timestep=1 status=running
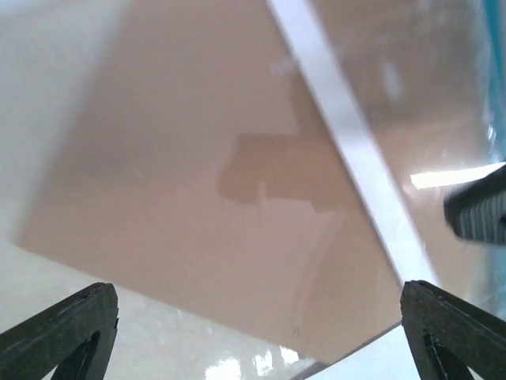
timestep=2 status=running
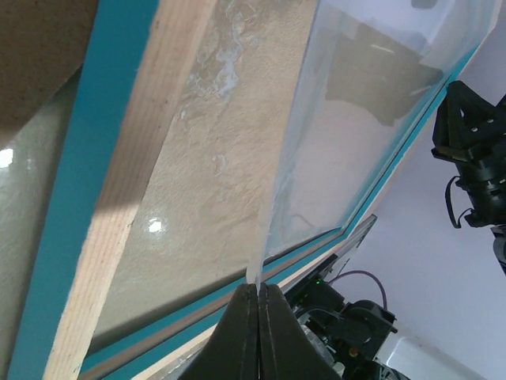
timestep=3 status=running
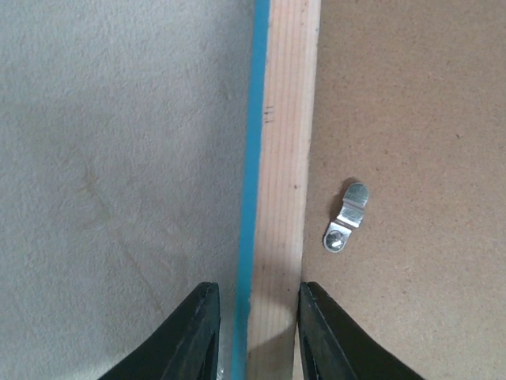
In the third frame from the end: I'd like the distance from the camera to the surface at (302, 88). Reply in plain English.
Seen from the camera, the surface at (302, 88) lies at a depth of 0.212 m.
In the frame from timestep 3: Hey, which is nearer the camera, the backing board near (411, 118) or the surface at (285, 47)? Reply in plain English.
Comparing how far the backing board near (411, 118) and the surface at (285, 47) are from the camera, the nearer is the surface at (285, 47).
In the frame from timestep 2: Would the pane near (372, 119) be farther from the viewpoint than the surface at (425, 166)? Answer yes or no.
No.
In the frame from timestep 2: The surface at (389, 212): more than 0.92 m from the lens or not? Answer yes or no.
No.
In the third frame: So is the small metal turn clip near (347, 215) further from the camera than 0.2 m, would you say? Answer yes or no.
No.
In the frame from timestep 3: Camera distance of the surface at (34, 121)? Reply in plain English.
In camera coordinates, the surface at (34, 121) has a depth of 0.088 m.
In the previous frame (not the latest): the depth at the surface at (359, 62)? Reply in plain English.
The surface at (359, 62) lies at roughly 0.200 m from the camera.
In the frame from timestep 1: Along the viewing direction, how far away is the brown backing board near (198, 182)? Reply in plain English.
From the lens, the brown backing board near (198, 182) is about 0.202 m away.
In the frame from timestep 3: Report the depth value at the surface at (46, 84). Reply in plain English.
The surface at (46, 84) is at a depth of 0.088 m.
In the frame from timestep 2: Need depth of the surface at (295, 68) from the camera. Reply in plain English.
Relative to the camera, the surface at (295, 68) sits at a depth of 0.151 m.
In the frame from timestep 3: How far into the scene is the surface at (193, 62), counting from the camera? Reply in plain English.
The camera is separated from the surface at (193, 62) by 0.095 m.
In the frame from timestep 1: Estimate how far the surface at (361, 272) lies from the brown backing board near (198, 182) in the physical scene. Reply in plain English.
Measured in 3D, the distance from the brown backing board near (198, 182) to the surface at (361, 272) is 0.130 m.
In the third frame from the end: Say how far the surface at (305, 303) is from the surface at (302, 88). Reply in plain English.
The surface at (305, 303) and the surface at (302, 88) are 0.148 m apart.
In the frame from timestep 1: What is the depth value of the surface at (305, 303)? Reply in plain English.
The surface at (305, 303) lies at roughly 0.212 m from the camera.
